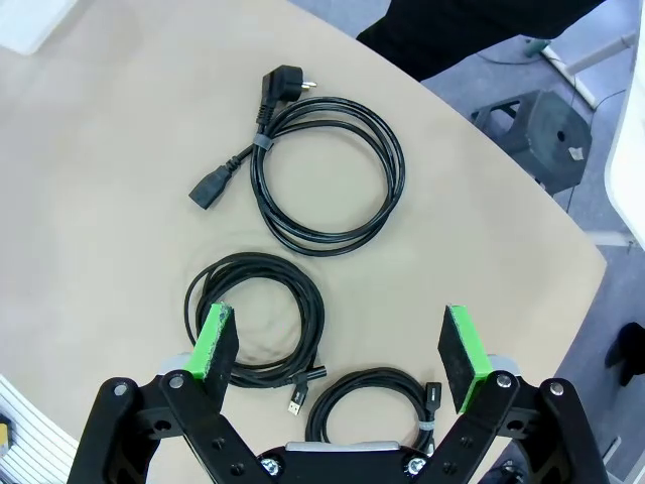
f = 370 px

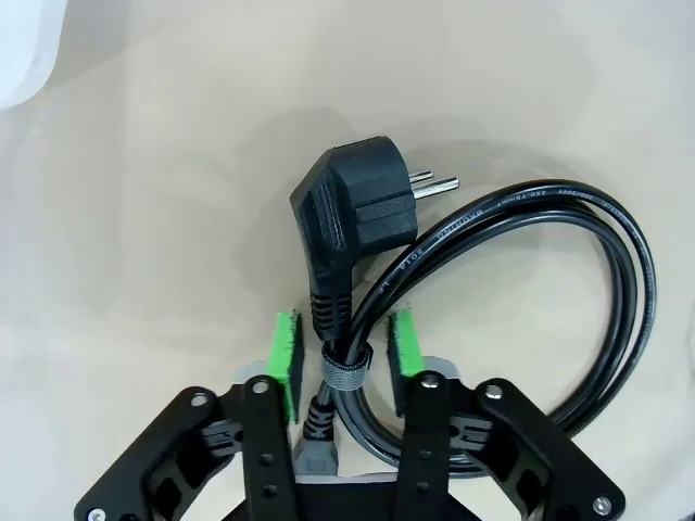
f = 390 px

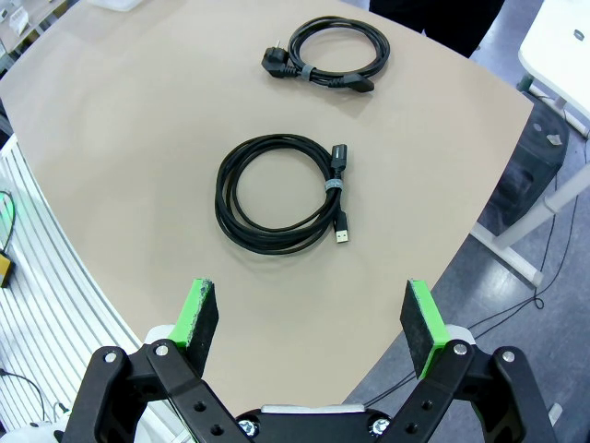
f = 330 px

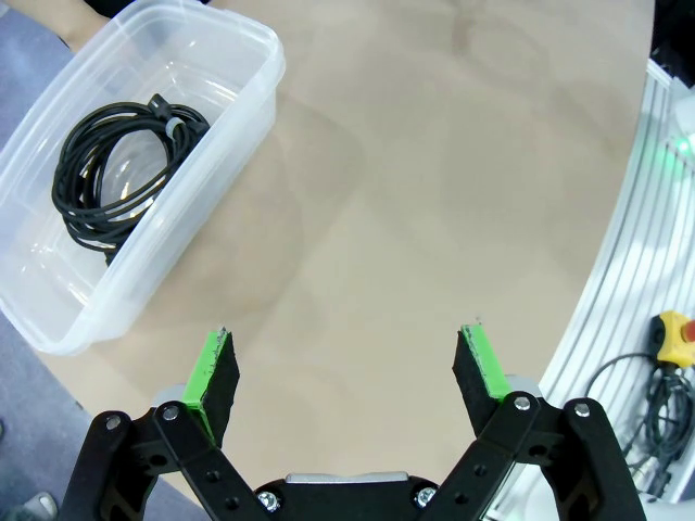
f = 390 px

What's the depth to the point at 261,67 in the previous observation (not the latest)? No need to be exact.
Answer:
Approx. 46 cm
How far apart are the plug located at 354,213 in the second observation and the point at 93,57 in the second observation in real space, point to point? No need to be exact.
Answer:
Approx. 13 cm
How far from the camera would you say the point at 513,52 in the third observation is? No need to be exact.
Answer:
Approx. 150 cm
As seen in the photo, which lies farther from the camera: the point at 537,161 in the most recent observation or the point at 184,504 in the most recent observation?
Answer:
The point at 184,504 in the most recent observation
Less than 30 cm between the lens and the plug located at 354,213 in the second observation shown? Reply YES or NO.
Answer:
YES
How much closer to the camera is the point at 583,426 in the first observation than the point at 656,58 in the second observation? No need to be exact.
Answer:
5 cm
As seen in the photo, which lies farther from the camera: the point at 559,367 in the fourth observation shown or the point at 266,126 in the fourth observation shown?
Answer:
The point at 559,367 in the fourth observation shown
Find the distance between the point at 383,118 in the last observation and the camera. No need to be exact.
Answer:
Approx. 41 cm
